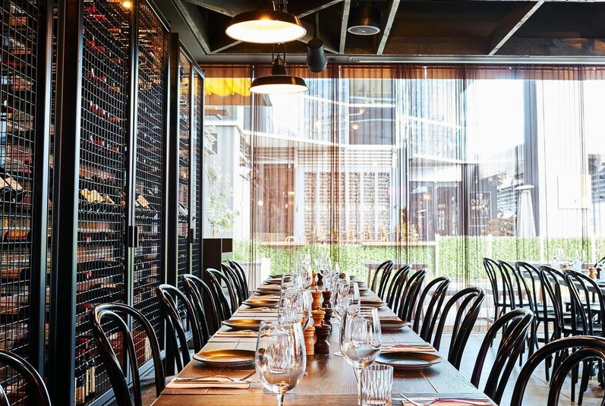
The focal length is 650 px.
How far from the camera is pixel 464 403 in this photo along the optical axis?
169 cm

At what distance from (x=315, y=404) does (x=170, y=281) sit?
421 centimetres

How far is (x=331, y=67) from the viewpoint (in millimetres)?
7811

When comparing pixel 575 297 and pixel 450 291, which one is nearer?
pixel 575 297

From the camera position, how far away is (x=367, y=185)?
25.4 ft

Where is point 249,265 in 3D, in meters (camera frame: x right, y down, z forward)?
(-0.63, 0.75, 7.68)

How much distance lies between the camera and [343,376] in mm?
2060

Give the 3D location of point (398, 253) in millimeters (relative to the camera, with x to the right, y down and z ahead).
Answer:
(1155, 600, 7730)

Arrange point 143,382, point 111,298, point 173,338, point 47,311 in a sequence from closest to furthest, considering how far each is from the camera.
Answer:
point 173,338
point 47,311
point 111,298
point 143,382

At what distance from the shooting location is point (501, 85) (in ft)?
25.9

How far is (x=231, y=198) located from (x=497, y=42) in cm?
347

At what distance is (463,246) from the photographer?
7755mm

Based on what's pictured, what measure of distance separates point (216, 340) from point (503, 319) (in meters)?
1.14

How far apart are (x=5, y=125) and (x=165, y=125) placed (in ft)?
9.28

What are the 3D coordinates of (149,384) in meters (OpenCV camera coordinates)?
(-1.21, 1.44, 5.16)

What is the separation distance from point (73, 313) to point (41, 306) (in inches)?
15.4

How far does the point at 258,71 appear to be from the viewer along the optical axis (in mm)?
7811

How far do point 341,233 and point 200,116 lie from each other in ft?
7.04

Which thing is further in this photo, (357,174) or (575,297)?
(357,174)

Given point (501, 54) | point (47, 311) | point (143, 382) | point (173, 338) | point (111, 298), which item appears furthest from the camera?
point (501, 54)

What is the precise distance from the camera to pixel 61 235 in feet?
11.5

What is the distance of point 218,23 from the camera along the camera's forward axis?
7.05 meters

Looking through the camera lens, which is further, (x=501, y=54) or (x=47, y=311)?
(x=501, y=54)
